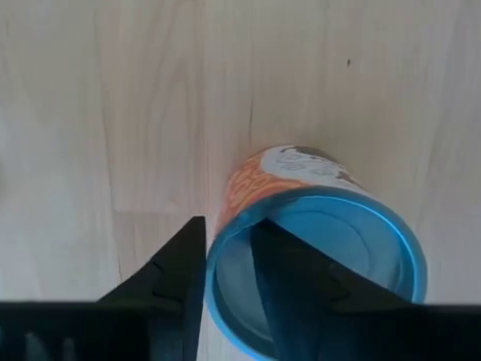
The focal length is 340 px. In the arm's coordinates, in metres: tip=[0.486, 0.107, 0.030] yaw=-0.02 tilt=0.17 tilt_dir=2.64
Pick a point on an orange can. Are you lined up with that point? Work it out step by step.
Orange can: pixel (302, 213)
Where the gripper would land: (230, 232)
Error right in the image ≈ 0.022 m
Error up in the image ≈ 0.007 m
Image right, in the arm's axes = (cos(yaw), sin(yaw)) = (cos(-0.02), sin(-0.02)) = (1.000, -0.020)
Image up, in the arm's axes = (-sin(yaw), cos(yaw)) = (0.020, 1.000)
Move = error right × image right + error up × image up = 0.022 × (1.000, -0.020) + 0.007 × (0.020, 1.000) = (0.022, 0.007) m
Target = tip + move = (0.486, 0.107) + (0.022, 0.007) = (0.508, 0.114) m
Distance to move = √(0.022² + 0.007²) = 0.023 m
Lined up (within 0.02 m)? 0.023 ≥ 0.02, so no
